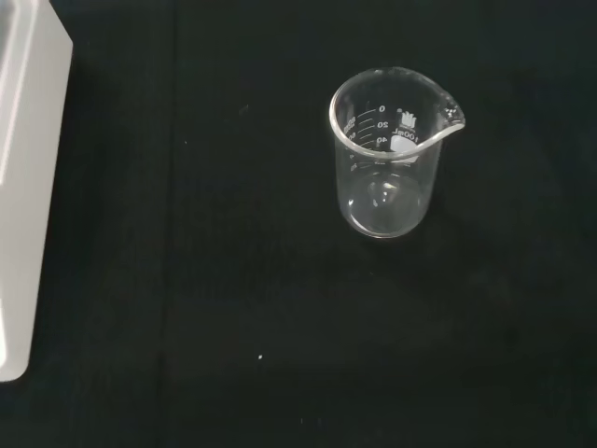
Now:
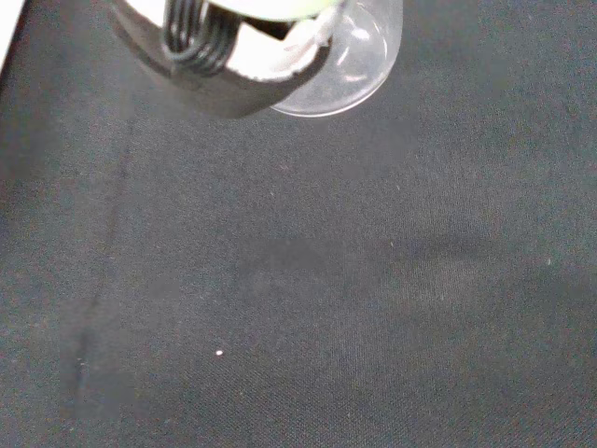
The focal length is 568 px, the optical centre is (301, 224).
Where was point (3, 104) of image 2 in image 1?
[58, 182]
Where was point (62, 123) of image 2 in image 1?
[109, 195]
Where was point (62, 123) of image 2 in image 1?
[110, 195]
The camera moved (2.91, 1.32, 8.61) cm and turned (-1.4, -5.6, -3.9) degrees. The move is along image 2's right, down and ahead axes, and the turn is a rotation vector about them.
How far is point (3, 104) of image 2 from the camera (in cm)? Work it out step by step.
In image 1: (58, 182)
Lens distortion: small
Corrected for the turn = (58, 182) rotated by (1.4, 5.6, 3.9) degrees = (124, 156)
Parallax in x = 124 − 3 = 121 px
Pixels from centre = 124 − 301 = -177 px
Depth = (focal length × move right − pixels from centre × move ahead) ÷ parallax = (568 × 2.91 − (-177) × 8.61) ÷ 121 = (1652.88 − (-1523.97)) ÷ 121 = 3176.85 ÷ 121 = 26.3 cm
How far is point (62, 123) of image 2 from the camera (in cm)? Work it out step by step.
In image 1: (109, 195)
Lens distortion: small
Corrected for the turn = (109, 195) rotated by (1.4, 5.6, 3.9) degrees = (172, 171)
Parallax in x = 172 − 62 = 110 px
Pixels from centre = 172 − 301 = -129 px
Depth = (focal length × move right − pixels from centre × move ahead) ÷ parallax = (568 × 2.91 − (-129) × 8.61) ÷ 110 = (1652.88 − (-1110.69)) ÷ 110 = 2763.57 ÷ 110 = 25.1 cm
